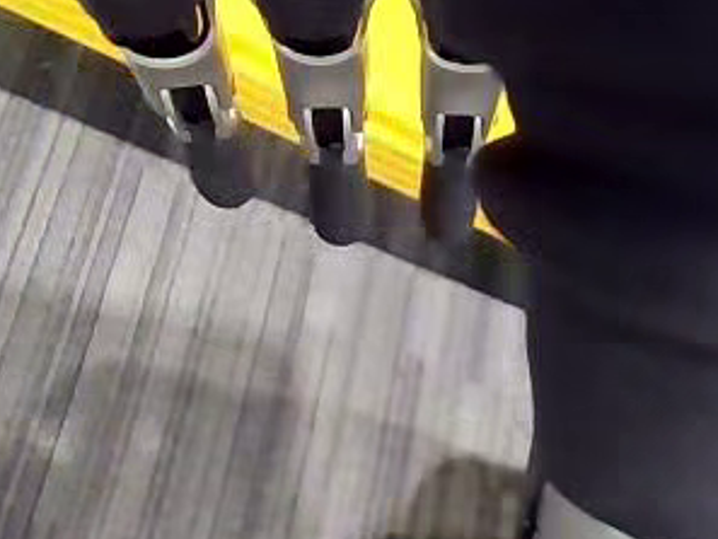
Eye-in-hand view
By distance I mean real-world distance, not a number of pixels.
Query: Judging from the image, how far is pixel [646, 351] from pixel [192, 373]? Answer in a sentence.
Result: My estimate is 0.579 m.
Query: How far is pixel [646, 351] from where the picture was taken? Tell me briefly.
Result: 0.069 m.
Query: distance camera pixel [93, 525]
Tell me briefly.
Result: Around 0.565 m.
Query: Estimate depth: pixel [581, 182]. Answer in a sentence.
Result: Pixel [581, 182] sits about 0.068 m away.
Query: distance from camera to pixel [54, 269]? Answer in a sentence.
Result: Pixel [54, 269] sits about 0.613 m away.
Query: Could you work out the distance between pixel [54, 269] and pixel [581, 182]? Answer in a sentence.
Result: It's about 0.601 m.
